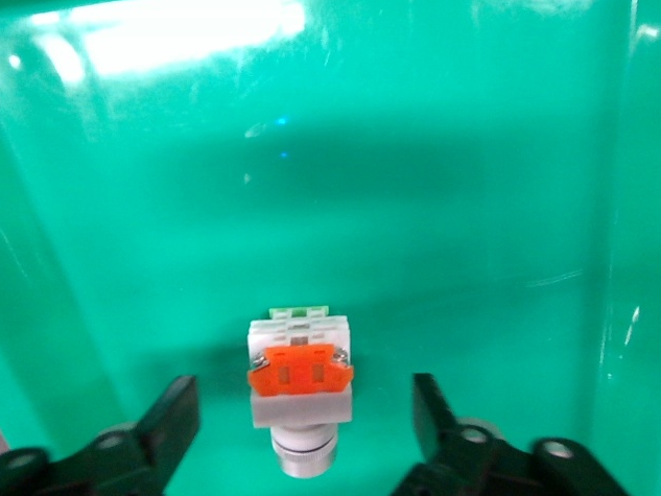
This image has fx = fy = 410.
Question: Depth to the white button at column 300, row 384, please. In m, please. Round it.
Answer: Approximately 0.14 m.

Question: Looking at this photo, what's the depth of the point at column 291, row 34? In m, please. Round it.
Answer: About 0.13 m from the camera.

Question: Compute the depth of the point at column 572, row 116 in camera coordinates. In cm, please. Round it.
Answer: Maybe 15 cm.

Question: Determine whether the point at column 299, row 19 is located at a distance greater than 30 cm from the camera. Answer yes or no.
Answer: No.

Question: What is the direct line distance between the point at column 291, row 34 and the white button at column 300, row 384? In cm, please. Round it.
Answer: They're about 12 cm apart.

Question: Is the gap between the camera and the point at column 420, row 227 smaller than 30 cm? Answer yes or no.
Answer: Yes.

